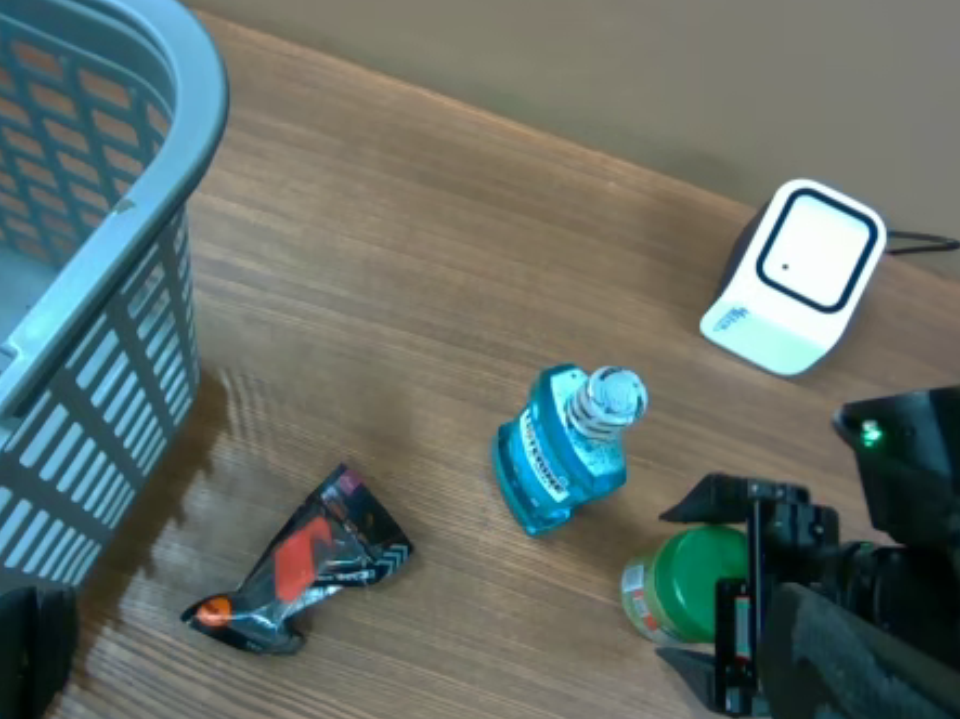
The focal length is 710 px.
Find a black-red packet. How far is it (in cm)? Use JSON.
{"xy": [339, 546], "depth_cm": 45.5}
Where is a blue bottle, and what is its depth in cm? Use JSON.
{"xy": [562, 458], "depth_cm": 38.7}
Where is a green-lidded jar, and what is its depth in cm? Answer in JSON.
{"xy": [672, 577], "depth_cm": 40.8}
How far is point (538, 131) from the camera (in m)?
0.65
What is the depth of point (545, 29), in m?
0.57
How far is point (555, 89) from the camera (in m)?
0.62
